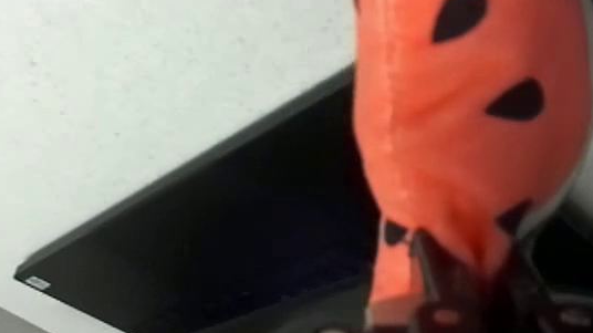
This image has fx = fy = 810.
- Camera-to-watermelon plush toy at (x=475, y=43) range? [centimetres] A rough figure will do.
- Its depth is about 14 centimeters.
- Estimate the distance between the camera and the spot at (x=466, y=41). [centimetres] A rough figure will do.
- Looks like 14 centimeters.
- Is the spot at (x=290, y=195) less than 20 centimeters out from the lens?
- no
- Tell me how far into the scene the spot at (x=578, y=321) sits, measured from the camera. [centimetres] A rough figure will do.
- About 12 centimeters from the camera.
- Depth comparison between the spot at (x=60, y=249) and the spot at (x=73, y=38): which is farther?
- The spot at (x=60, y=249) sits farther back.
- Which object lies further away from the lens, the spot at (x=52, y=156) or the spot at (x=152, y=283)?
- It's the spot at (x=152, y=283).
